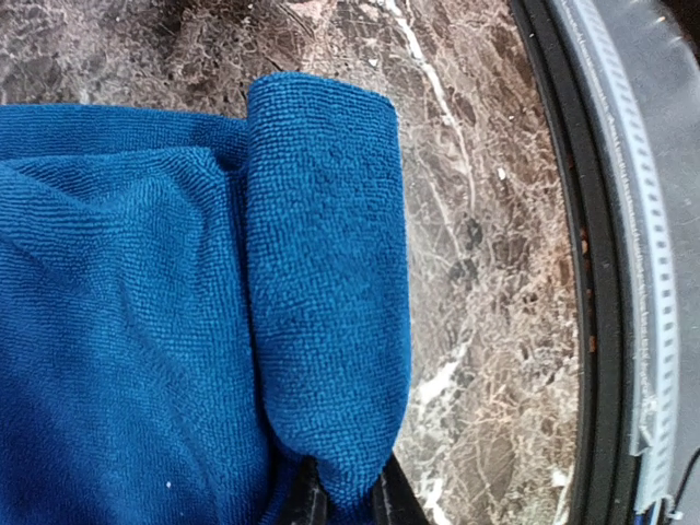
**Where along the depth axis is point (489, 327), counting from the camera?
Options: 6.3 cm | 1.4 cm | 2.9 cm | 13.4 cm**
13.4 cm

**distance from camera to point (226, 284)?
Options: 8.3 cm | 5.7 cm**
8.3 cm

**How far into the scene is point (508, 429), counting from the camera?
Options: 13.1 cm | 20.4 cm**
13.1 cm

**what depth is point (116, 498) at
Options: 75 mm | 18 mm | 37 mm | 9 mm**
75 mm

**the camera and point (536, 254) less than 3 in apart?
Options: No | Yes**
No

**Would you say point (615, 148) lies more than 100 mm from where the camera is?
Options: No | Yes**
Yes

